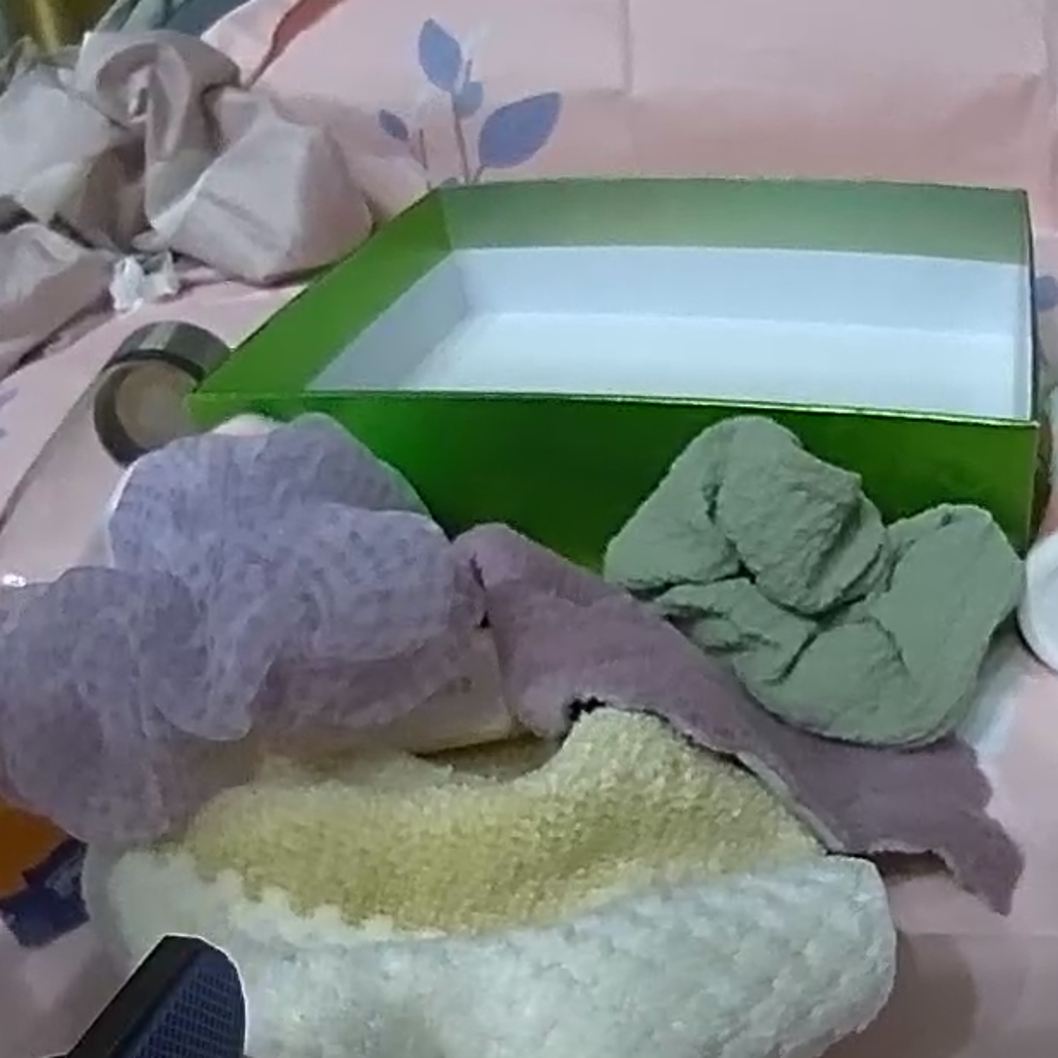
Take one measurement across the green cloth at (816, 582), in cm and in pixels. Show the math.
True size ≈ 9.6 cm
Edges: (648, 498), (980, 664)
Apparent size = √((980 - 648)² + (664 - 498)²) = 371 px
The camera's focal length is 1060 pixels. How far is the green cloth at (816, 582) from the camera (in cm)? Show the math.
Distance from the camera = focal length · true size / apparent size = 1060 · 9.6 / 371 = 27.4 cm
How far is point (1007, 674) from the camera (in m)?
0.291
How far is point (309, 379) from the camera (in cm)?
38.9
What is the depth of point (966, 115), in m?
0.553
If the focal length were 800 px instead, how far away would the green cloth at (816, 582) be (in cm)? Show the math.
Distance from the camera = focal length · true size / apparent size = 800 · 9.6 / 371 = 20.7 cm
